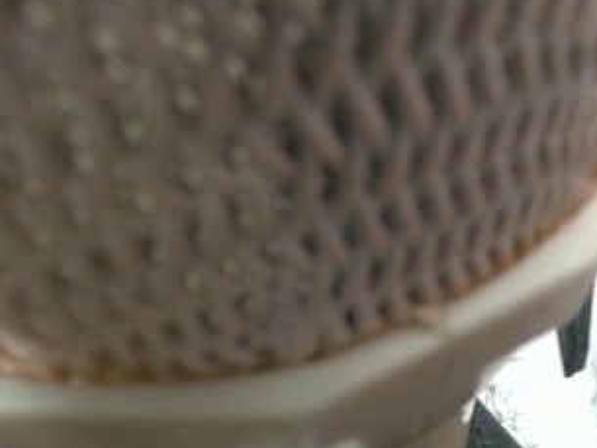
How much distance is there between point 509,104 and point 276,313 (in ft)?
0.076

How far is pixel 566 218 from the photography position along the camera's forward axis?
64mm

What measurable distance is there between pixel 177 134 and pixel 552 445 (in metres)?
0.471

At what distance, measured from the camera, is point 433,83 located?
52 millimetres

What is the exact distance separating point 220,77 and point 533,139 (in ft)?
0.078

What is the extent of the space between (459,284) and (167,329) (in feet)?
0.077

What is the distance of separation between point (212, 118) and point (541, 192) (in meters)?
0.027

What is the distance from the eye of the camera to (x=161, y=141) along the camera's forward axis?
51mm

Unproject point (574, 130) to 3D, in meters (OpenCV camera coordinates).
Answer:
(0.022, -0.007, 0.060)

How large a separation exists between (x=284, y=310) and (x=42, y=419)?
0.021 metres

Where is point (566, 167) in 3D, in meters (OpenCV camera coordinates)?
(0.022, -0.005, 0.062)

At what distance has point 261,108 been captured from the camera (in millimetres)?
51

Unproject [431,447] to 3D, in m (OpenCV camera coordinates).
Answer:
(0.015, 0.025, 0.085)

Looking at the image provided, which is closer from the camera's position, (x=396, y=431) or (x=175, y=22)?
(x=175, y=22)

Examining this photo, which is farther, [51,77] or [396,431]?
[396,431]

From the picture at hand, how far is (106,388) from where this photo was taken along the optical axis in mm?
62

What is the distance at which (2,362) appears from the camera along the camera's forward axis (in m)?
0.061

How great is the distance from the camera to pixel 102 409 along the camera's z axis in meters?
0.061

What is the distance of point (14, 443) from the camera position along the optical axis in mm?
65

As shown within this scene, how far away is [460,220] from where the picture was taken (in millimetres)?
59
